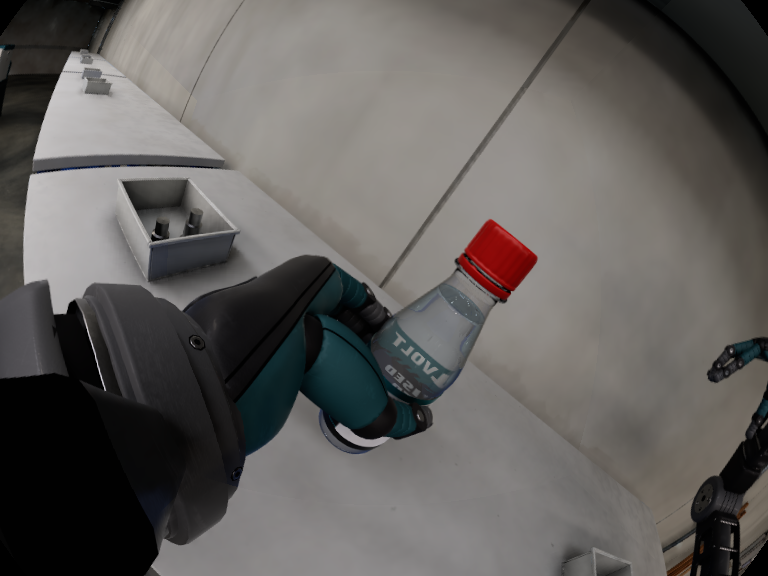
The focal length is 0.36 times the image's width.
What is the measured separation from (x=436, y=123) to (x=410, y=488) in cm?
55.5

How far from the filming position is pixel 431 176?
479 mm

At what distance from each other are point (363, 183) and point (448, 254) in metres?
0.22

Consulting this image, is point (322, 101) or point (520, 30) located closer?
point (520, 30)

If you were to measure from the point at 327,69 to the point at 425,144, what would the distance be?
314 millimetres

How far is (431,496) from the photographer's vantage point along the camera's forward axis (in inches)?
8.45

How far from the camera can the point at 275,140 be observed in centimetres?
58.1

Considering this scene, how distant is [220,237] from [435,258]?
37.1cm

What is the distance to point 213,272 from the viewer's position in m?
0.29

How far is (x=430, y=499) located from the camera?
21.1 cm

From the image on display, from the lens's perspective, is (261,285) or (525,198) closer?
(261,285)

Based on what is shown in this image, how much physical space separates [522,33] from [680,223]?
483 millimetres

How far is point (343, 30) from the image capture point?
0.45 m

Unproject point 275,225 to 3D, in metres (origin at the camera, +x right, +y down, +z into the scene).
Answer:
(-0.199, -0.115, 0.473)

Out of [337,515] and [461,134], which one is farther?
[461,134]

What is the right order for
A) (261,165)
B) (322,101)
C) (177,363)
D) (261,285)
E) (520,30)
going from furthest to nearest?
(261,165)
(322,101)
(520,30)
(261,285)
(177,363)

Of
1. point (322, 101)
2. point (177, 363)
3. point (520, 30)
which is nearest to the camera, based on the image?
point (177, 363)

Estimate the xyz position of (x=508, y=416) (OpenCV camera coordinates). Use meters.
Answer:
(0.212, 0.219, 0.403)

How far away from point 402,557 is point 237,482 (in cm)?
20.8

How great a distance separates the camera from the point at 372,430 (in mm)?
100

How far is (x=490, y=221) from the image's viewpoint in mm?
127

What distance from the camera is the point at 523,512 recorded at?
0.779 feet

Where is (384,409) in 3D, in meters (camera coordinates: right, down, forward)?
(0.000, 0.049, 0.104)
